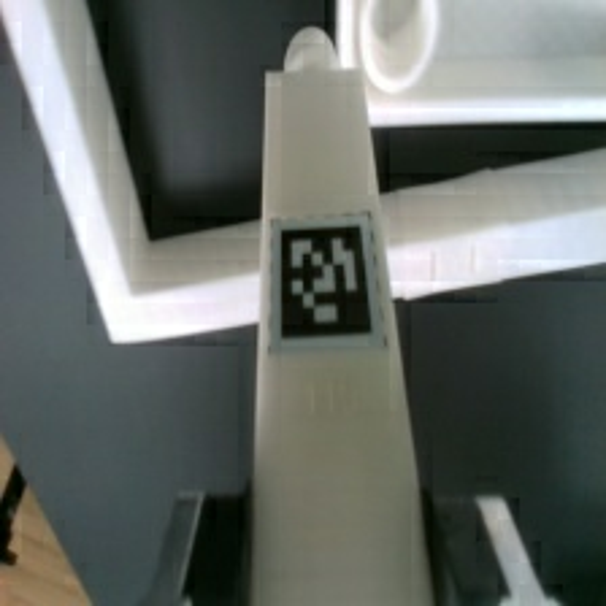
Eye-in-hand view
Query: What's the range from the camera to pixel (85, 561), in centimetres? Just the number.
Result: 40.7
Query: So how far away from us is pixel (515, 68) in this picture, in centimetres? Just the number.
Result: 20.9
Query: How much deeper does pixel (90, 296) sit in the image than pixel (225, 68), in centimetres? Just the number.
Result: 6.1
